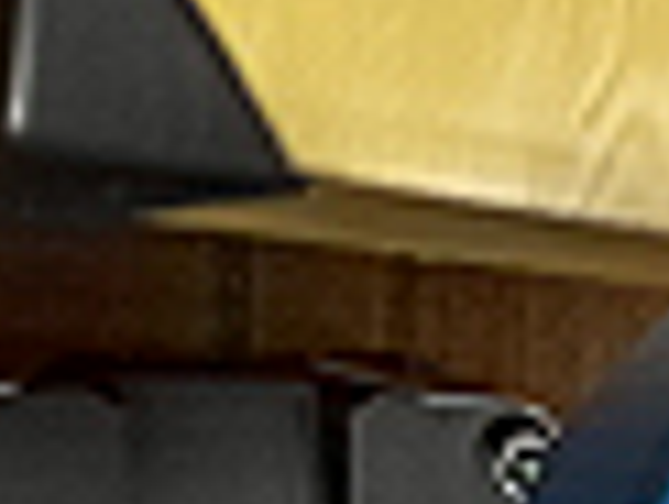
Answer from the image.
1. Which is farther out, point (115, 257) or point (422, 60)?
Point (115, 257).
2. What's the camera depth reading for point (455, 356), in cm?
About 115.7 cm.
3. i need the depth for point (455, 16)
I need it in cm.
About 17.4 cm.
4. Guess how far point (608, 202) is from the lens. I need it in cm.
About 18.8 cm.
5. What's the depth of point (378, 115) in this frame, in cm?
About 16.7 cm.
6. Give an estimate of the distance between point (455, 356) and point (378, 115). I need it in cm.
About 101.0 cm.
